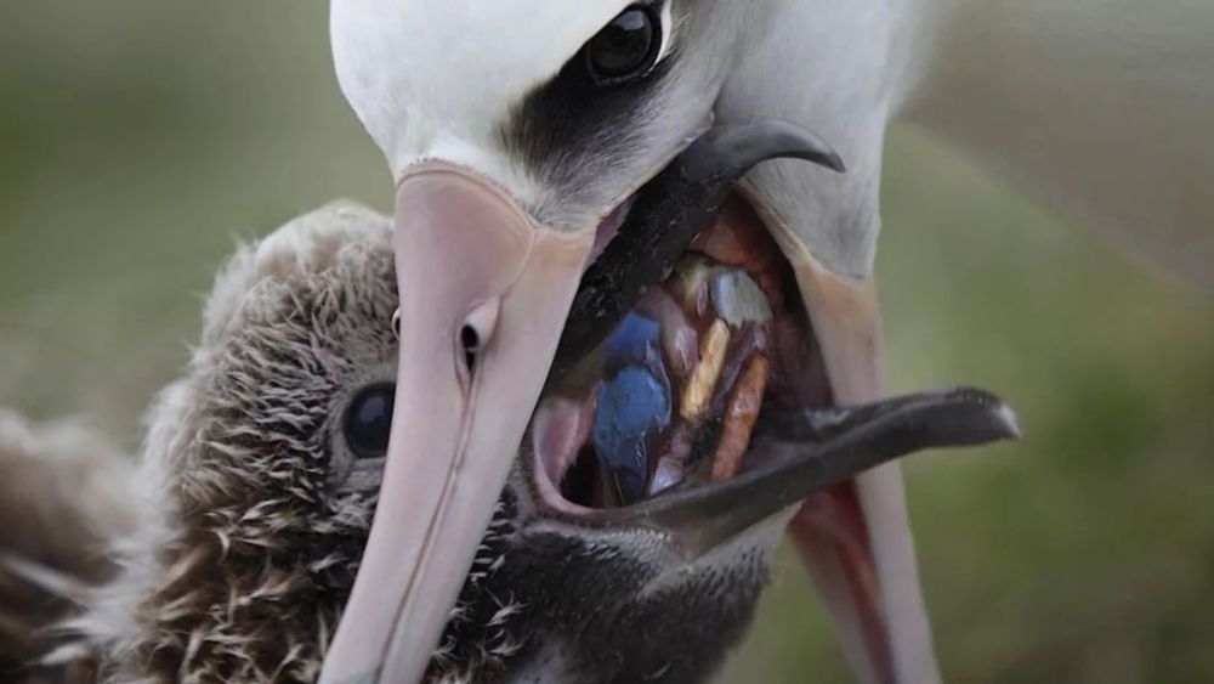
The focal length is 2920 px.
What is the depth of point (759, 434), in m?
0.52
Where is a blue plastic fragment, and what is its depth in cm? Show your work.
Location: (631, 405)
Edge pixels: (624, 499), (639, 315)
Size in pixels = sqrt((639 - 624)**2 + (499 - 315)**2) = 185 px
Actual size ~ 3.2 cm
Depth = focal length * actual size / size in pixels = 2920 * 3.2 / 185 = 50.5 cm
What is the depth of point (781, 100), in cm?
50.3
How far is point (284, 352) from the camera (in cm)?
52.1
